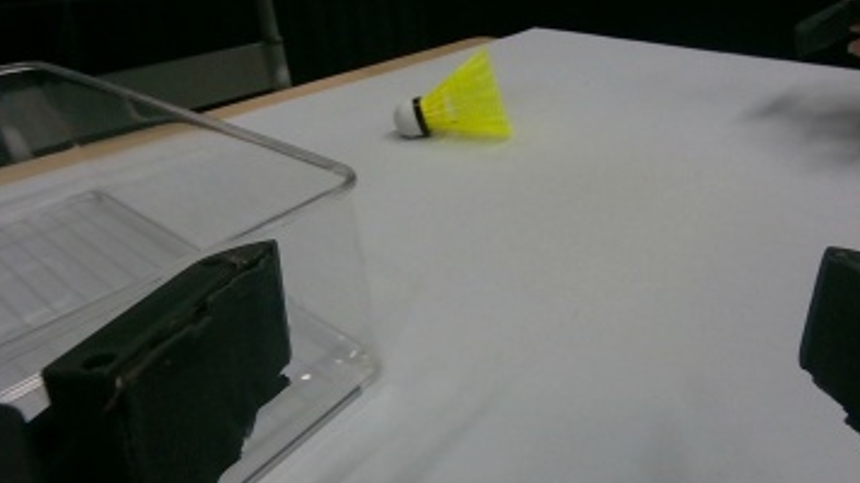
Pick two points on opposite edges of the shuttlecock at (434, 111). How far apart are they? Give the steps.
Actual size ≈ 7.7 cm
Opposite edges: (398, 123), (499, 91)
Apparent size = √((499 − 398)² + (123 − 91)²) = 106 px
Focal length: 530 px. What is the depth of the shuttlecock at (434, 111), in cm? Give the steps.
Depth = focal length × actual size / apparent size = 530 × 7.7 / 106 = 38.5 cm
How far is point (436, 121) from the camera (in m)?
0.379
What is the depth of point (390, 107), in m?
0.448
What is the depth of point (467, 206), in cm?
30.1
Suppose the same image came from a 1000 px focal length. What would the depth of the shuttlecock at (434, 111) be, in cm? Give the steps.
Depth = focal length × actual size / apparent size = 1000 × 7.7 / 106 = 72.6 cm
